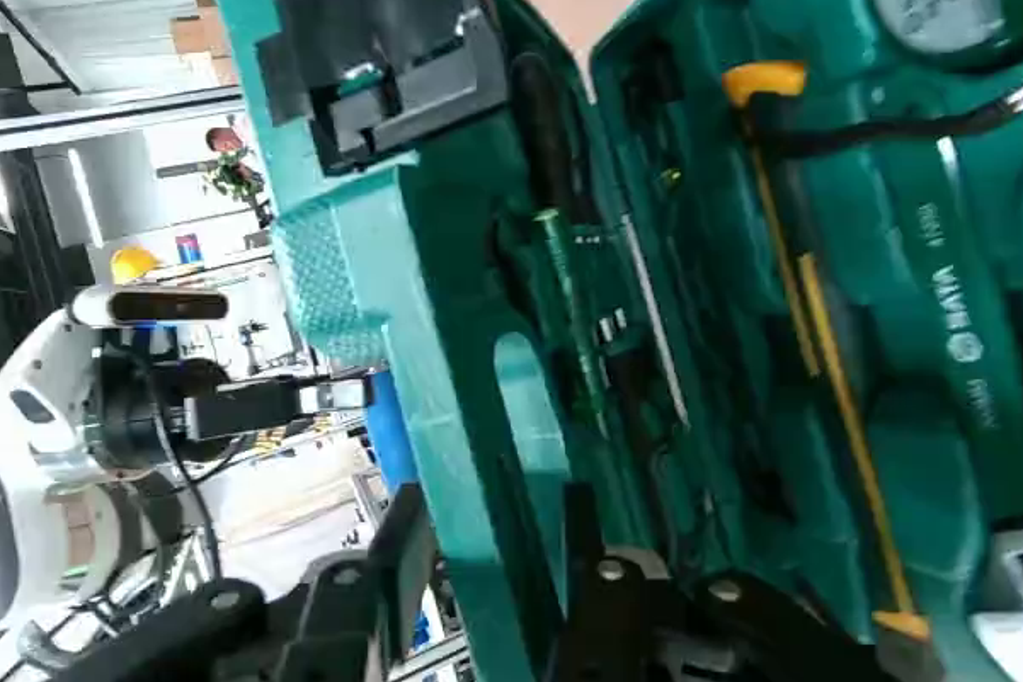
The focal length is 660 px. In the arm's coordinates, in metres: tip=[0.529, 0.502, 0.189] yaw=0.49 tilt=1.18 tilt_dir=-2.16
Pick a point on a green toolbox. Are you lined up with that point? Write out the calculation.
Green toolbox: at (748, 293)
Where the gripper would land if lowered straight down: (952, 331)
Error right in the image ≈ -0.087 m
Error up in the image ≈ -0.036 m, ignoring height (the point only appears above the landing spot because of the viewpoint)
Image right, in the arm's axes = (cos(yaw), sin(yaw)) = (cos(0.49), sin(0.49)) = (0.882, 0.471)
Image up, in the arm's axes = (-sin(yaw), cos(yaw)) = (-0.471, 0.882)
Move = error right × image right + error up × image up = -0.087 × (0.882, 0.471) + (-0.036) × (-0.471, 0.882) = (-0.060, -0.073) m
Target = tip + move = (0.529, 0.502) + (-0.060, -0.073) = (0.469, 0.429) m
Length of the move = √((-0.060)² + (-0.073)²) = 0.094 m
Lined up (within 0.02 m)? 0.094 ≥ 0.02, so no
